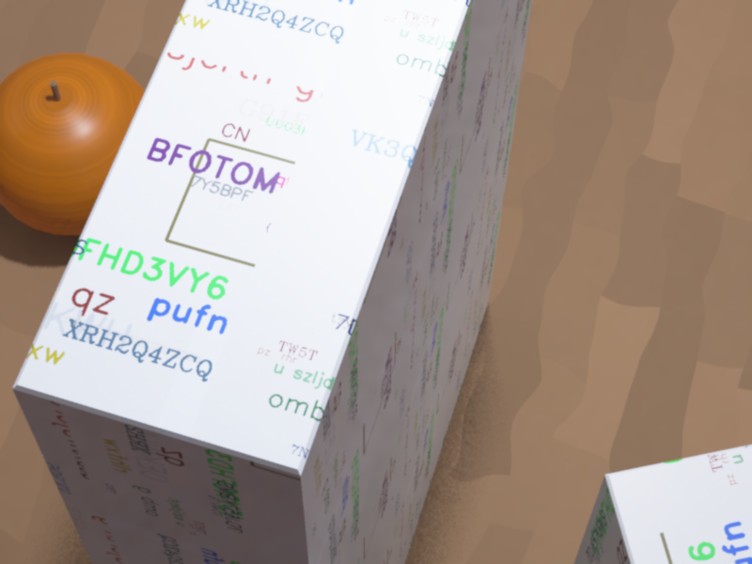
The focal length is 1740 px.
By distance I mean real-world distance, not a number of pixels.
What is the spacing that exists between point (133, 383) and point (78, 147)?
0.331m

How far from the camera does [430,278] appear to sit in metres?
0.448

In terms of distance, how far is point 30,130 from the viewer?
0.644 m

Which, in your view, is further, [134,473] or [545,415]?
[545,415]

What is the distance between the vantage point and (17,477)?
2.132ft

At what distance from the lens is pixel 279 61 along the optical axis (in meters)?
0.360

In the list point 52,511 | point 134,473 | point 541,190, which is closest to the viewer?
point 134,473

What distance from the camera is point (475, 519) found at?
643 mm

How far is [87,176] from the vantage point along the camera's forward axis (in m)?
0.647

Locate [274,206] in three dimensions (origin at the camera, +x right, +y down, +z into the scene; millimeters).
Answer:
(-20, -15, 344)

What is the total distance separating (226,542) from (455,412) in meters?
0.297

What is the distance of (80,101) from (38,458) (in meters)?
0.135

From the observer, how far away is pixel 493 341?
2.218ft

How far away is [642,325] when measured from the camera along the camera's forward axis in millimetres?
679

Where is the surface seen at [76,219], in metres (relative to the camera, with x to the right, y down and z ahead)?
(-0.113, -0.024, 0.659)

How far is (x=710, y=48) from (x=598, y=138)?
0.067 m

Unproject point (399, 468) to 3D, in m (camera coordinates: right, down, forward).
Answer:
(0.007, 0.055, 0.511)

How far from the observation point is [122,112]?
0.654m

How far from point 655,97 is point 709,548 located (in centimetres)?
32.2

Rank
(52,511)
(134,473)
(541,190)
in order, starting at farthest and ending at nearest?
(541,190)
(52,511)
(134,473)

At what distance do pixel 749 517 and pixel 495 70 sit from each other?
13.4cm

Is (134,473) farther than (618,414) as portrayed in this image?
No
